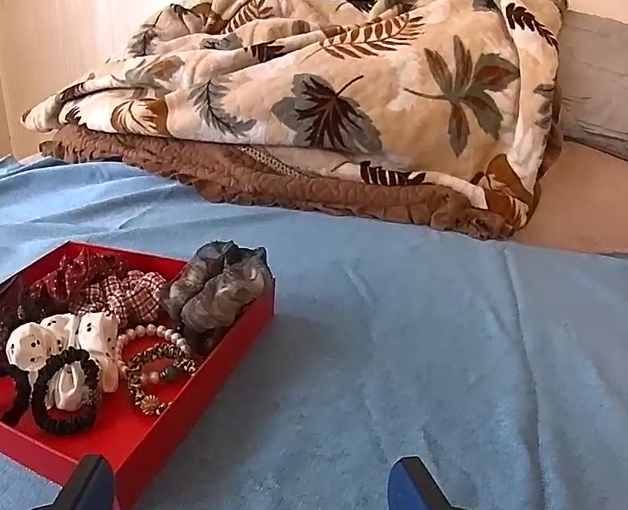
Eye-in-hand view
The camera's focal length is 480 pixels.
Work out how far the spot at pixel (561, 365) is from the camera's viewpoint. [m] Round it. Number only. 0.37
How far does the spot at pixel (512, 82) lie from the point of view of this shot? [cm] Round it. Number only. 56
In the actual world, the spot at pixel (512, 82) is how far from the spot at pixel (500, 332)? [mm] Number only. 347
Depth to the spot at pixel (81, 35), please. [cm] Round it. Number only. 101
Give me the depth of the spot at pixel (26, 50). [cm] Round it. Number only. 106
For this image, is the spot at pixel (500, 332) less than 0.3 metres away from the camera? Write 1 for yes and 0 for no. 0
